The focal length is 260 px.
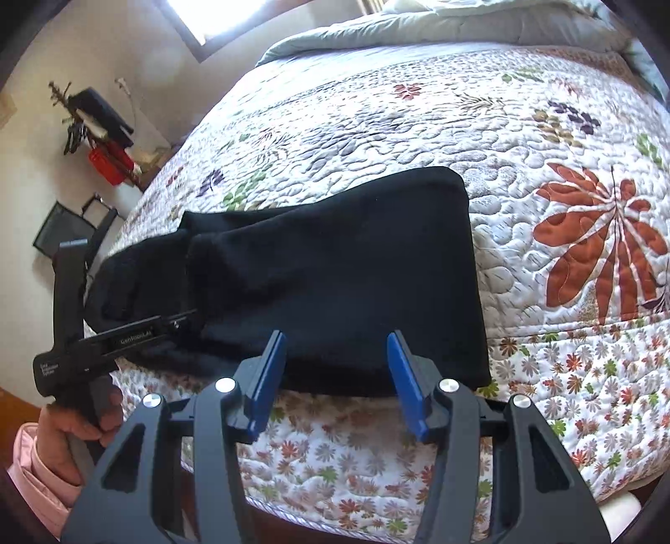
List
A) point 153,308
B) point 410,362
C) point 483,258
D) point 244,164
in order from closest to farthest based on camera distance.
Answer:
point 410,362 < point 483,258 < point 153,308 < point 244,164

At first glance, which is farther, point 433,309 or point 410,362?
point 433,309

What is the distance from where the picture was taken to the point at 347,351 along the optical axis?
157 millimetres

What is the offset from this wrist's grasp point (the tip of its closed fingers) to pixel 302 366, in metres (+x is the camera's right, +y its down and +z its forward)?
(-0.025, 0.024, 0.035)

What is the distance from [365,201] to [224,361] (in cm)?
17.6

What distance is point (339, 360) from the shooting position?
6.13 inches

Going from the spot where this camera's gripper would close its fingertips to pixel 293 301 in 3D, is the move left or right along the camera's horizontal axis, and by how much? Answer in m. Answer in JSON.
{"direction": "left", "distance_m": 0.034}

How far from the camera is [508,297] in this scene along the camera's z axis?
0.490ft

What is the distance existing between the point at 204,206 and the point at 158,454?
400mm

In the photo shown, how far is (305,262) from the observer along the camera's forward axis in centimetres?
19.6

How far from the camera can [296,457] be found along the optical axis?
14.8 cm

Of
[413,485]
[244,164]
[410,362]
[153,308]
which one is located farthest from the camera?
[244,164]

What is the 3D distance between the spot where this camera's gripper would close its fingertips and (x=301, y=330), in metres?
0.054

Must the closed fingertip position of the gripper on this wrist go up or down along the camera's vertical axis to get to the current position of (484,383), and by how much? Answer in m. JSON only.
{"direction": "down", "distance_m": 0.028}

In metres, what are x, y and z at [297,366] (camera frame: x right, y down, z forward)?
(-0.027, 0.061, 0.165)

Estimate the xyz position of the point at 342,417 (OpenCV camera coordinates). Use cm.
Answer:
(0.3, 9.5, 15.4)

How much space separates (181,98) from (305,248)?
260.0 cm

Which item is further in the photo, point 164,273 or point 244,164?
point 244,164

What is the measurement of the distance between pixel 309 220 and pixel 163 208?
1.493 feet

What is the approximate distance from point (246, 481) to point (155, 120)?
2.974 meters

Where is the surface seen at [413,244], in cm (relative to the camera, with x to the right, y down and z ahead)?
(5.1, -2.1, 16.5)

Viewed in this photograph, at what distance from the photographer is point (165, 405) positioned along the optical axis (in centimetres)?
6.2

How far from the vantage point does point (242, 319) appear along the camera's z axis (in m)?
0.204

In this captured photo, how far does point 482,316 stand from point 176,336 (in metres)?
0.275

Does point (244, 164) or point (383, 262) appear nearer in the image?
point (383, 262)

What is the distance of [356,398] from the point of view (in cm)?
15.9

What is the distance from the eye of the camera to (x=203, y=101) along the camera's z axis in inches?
66.70
